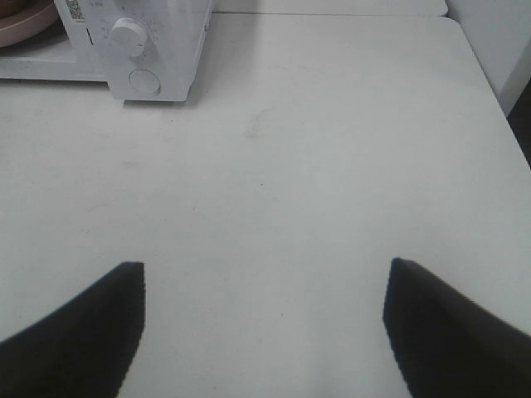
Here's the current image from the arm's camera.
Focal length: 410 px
* **lateral correction for the dial at (128, 36):** Left
* **TCP to the dial at (128, 36) along tool axis:** 35.7 cm
* **the dial at (128, 36) offset above or below gripper aim (wrist camera):** 6.0 cm up
